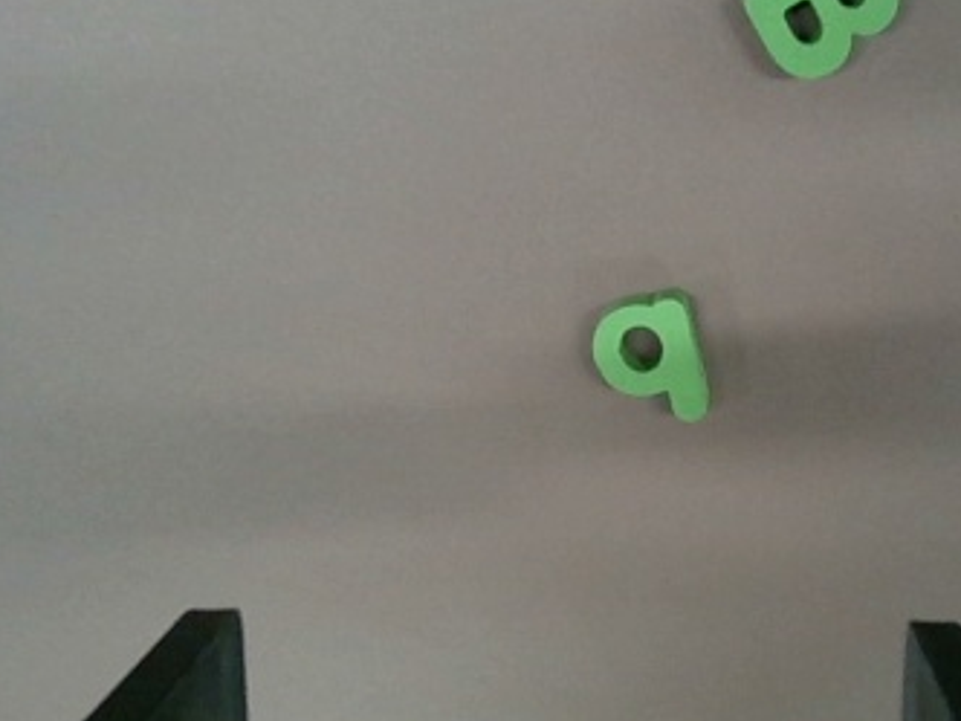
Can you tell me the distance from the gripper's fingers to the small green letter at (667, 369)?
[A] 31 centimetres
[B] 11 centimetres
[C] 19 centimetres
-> B
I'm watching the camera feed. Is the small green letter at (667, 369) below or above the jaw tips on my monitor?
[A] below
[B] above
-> B
